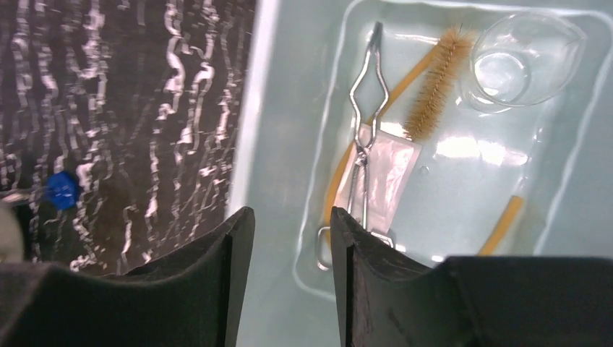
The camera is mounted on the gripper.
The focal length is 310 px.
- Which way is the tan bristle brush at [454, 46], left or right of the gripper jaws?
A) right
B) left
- A) right
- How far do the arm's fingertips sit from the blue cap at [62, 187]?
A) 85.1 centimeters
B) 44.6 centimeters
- B) 44.6 centimeters
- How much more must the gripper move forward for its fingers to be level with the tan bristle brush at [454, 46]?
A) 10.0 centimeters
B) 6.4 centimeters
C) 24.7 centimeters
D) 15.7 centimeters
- D) 15.7 centimeters
